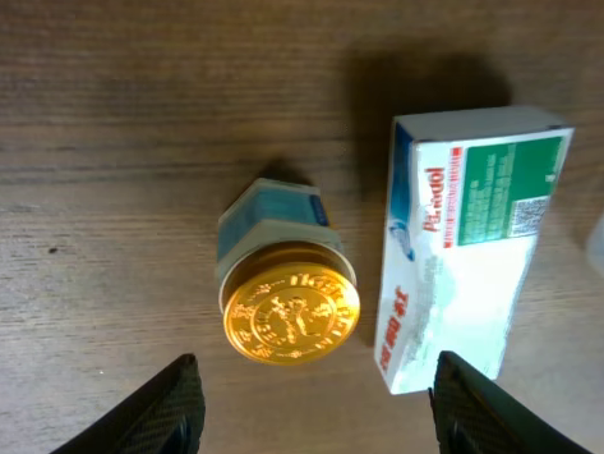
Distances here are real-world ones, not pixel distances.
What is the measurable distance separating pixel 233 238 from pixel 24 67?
3.07 inches

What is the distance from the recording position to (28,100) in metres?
0.129

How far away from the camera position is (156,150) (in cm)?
14.1

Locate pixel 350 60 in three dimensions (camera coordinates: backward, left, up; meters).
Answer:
(-0.133, -0.016, 0.054)

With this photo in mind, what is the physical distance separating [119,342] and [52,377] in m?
0.037

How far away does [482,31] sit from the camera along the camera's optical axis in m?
0.133

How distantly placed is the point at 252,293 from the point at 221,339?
0.088 metres

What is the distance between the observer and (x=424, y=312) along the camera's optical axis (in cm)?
15.3

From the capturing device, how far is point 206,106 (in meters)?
0.136

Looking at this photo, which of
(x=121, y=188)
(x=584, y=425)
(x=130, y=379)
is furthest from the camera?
(x=584, y=425)

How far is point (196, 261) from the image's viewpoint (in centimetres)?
16.6

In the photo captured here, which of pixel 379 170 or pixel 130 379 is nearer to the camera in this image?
pixel 379 170

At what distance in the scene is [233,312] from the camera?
11.3 centimetres

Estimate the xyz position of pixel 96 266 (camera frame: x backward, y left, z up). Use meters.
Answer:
(-0.161, 0.078, -0.015)

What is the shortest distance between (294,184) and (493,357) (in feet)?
0.380

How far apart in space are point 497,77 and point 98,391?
0.215 metres

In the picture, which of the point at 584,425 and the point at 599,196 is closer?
the point at 599,196

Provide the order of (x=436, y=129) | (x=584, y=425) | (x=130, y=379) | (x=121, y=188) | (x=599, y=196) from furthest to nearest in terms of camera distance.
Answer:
(x=584, y=425) → (x=130, y=379) → (x=599, y=196) → (x=121, y=188) → (x=436, y=129)

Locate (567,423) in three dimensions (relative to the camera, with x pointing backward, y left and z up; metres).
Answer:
(-0.273, -0.183, -0.135)

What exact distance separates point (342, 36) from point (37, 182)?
0.365 feet

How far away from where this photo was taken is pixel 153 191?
14.9cm

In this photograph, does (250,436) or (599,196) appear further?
(250,436)

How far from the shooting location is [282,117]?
0.460 ft
